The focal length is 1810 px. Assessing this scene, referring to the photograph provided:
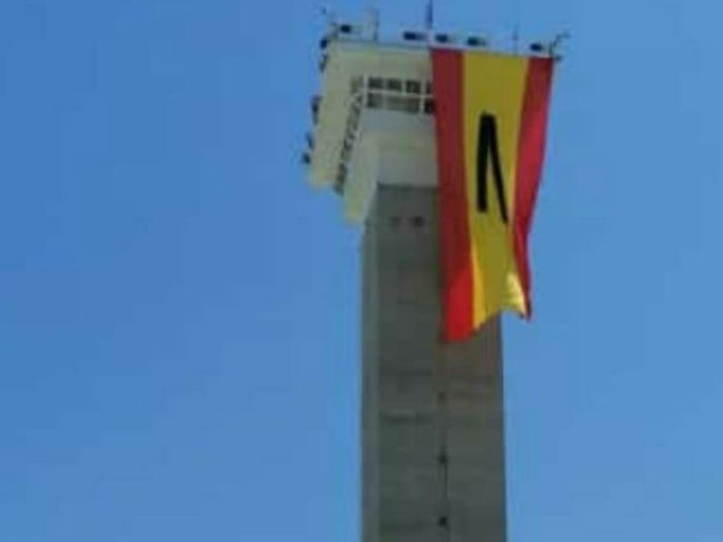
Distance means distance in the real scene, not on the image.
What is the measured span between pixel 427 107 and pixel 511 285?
7025mm

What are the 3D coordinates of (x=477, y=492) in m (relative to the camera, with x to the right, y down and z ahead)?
(3.60, 6.91, 56.33)

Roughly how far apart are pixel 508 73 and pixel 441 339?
9929 millimetres

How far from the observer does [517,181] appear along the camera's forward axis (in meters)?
60.7

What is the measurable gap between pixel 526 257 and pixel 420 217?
3.75 metres

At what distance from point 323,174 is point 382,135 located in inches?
237

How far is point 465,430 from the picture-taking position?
57014mm

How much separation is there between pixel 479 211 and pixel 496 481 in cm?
894

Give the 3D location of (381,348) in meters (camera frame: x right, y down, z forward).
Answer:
(0.64, 2.46, 57.59)

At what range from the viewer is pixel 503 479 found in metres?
56.8

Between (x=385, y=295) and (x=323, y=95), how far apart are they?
8.58 meters

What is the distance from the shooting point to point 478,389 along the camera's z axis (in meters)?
57.6

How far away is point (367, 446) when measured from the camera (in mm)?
58287

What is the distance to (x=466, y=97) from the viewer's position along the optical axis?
60824 millimetres

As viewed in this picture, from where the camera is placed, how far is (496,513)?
56251 millimetres

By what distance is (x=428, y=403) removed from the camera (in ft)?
187

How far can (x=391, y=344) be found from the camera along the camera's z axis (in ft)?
189

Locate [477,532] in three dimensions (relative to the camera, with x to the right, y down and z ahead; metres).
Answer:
(3.57, 8.10, 55.84)
